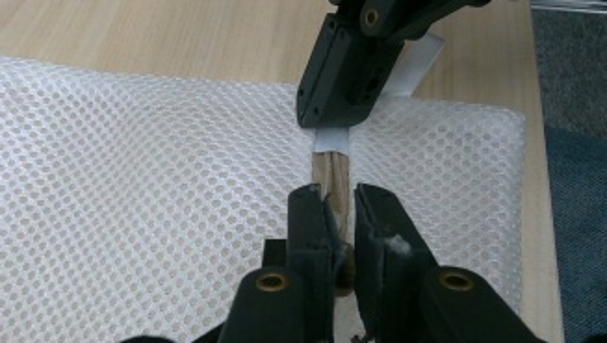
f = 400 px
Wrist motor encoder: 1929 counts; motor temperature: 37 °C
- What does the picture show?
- Black robot grippers are working at a narrow tan strip on a white mesh item lying on a light wooden table.
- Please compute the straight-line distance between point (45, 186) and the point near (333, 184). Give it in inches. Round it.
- about 4 inches
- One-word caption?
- Grippers
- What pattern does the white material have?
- It has a honeycomb-like mesh pattern of small holes.
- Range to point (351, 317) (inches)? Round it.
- about 4 inches
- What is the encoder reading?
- 1929 counts
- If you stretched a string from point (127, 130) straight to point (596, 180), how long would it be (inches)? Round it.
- about 9 inches
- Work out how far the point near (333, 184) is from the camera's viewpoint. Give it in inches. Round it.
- about 6 inches
